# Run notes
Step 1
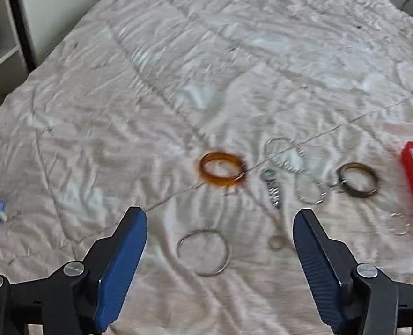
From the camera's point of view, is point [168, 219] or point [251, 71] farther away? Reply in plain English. That's point [251, 71].
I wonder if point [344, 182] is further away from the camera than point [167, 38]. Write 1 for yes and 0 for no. 0
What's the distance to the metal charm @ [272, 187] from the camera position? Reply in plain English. The metal charm @ [272, 187] sits about 0.435 m away.
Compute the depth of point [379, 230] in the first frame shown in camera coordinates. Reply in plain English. It's 0.366 m away.
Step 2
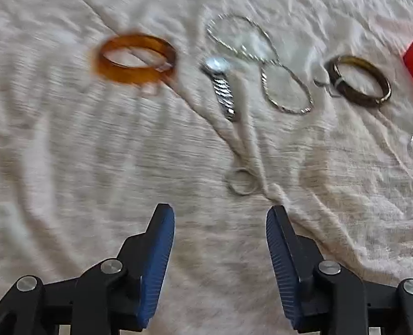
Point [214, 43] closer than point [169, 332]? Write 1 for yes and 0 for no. 0
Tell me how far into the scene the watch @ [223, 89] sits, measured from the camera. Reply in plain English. Roughly 0.240 m from the viewpoint.
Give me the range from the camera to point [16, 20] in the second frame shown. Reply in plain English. About 0.266 m.
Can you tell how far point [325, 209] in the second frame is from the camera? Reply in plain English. Looks like 0.198 m.
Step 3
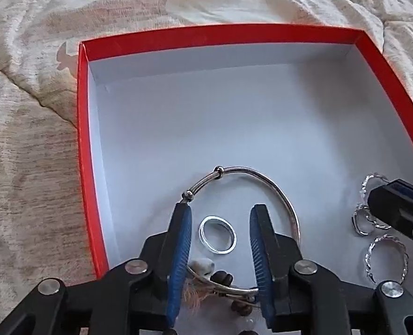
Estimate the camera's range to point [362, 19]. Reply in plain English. 0.240 m or so.
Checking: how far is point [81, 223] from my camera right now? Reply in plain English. It's roughly 0.134 m from the lens.
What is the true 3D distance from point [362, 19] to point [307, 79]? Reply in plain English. Best guess: 0.130 m.
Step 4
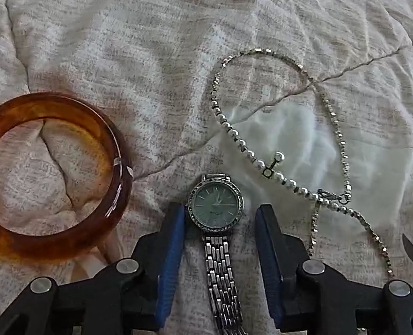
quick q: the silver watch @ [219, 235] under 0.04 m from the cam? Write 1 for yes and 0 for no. 0
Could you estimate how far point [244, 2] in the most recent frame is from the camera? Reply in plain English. It's about 0.159 m away.
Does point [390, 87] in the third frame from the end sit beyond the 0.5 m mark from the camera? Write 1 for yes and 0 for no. 0
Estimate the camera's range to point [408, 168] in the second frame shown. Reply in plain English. Somewhere near 0.218 m.
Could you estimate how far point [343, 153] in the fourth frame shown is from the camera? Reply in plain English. Maybe 0.130 m.
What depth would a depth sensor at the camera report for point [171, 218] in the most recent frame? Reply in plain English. I'd say 0.103 m.
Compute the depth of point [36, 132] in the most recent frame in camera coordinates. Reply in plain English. Point [36, 132] in the most recent frame sits about 0.111 m away.
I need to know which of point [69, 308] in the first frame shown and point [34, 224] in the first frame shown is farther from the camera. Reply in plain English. Point [34, 224] in the first frame shown is deeper.
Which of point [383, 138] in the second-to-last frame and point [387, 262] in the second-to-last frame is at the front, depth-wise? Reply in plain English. Point [387, 262] in the second-to-last frame is closest.
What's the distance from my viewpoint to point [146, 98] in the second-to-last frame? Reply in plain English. Point [146, 98] in the second-to-last frame sits about 0.171 m away.
